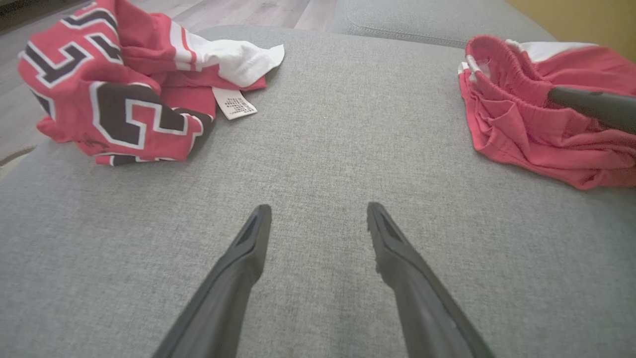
- Between the spot at (440, 120) and the shorts near (521, 130), what's the distance? [centimetres]
- That's roughly 5.8 cm.
- What is the distance between the camera and the shorts near (521, 130)? [centimetres]
- Depth: 15.9 cm.
- Which of these two is further from the camera: the spot at (229, 163), the spot at (369, 323)?
- The spot at (229, 163) is deeper.
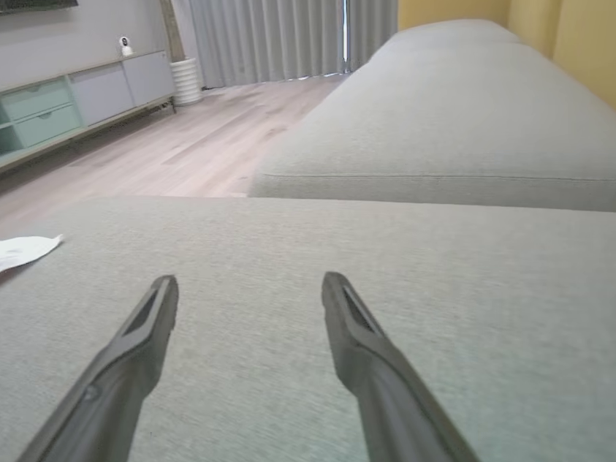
- Between the spot at (535, 28) and the low cabinet near (17, 120), what's the distance? [centimetres]
- That's roughly 240.5 cm.
- What is the distance between the camera and the spot at (552, 433)? [centimetres]
- Depth: 14.8 cm.
- Which of these two is further from the camera: the spot at (123, 414), the spot at (535, 28)?
- The spot at (535, 28) is deeper.
